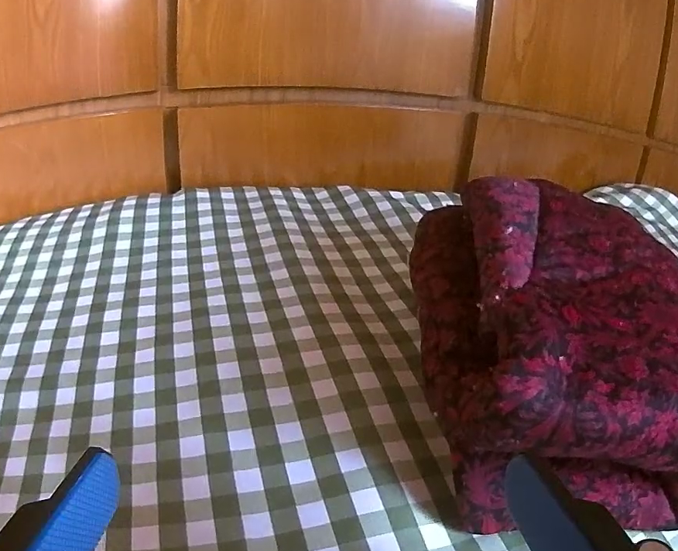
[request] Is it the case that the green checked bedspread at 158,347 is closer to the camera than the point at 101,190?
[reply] Yes.
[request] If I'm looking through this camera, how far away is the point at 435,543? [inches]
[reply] 7.9 inches.
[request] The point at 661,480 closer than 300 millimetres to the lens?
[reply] Yes.
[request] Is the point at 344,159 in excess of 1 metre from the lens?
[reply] No.
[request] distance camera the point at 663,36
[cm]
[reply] 58.9 centimetres.
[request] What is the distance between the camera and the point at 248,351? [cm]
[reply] 31.8 centimetres.
